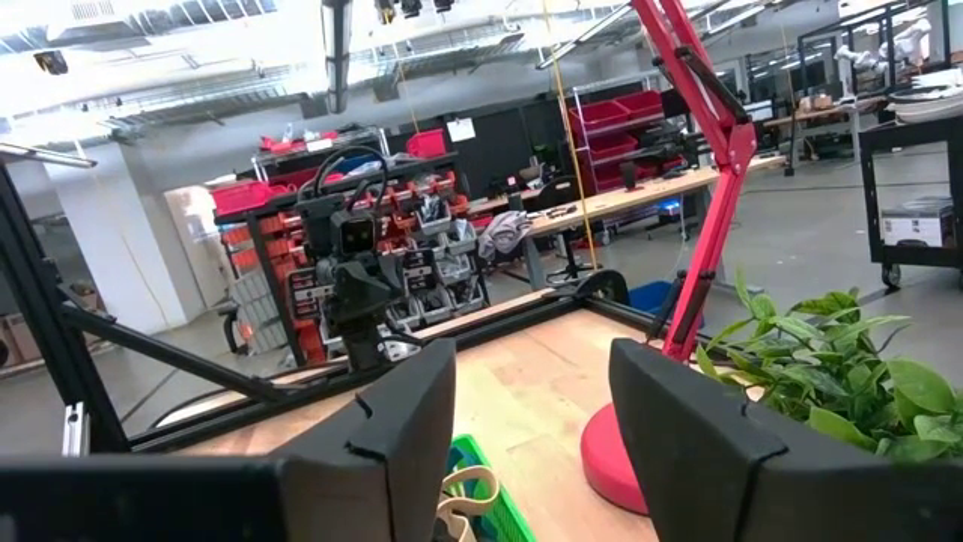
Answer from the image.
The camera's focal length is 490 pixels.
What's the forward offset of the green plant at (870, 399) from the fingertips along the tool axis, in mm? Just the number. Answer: 80
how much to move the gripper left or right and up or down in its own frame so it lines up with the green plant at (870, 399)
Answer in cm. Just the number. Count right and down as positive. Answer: 15.7, 6.9
